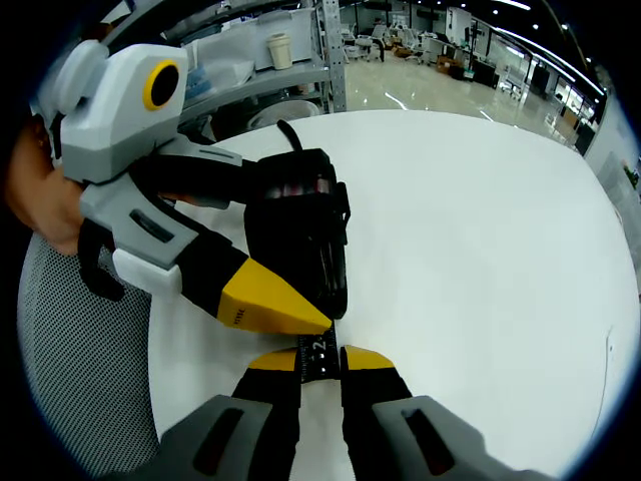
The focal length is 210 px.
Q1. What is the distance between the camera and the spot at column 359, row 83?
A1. 2191 mm

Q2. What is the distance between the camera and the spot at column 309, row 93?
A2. 1621 mm

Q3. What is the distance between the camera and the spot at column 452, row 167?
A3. 196 mm

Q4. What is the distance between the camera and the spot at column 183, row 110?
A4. 523 mm

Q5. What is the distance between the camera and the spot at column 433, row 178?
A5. 189 mm

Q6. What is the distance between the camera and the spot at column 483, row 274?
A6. 137 mm

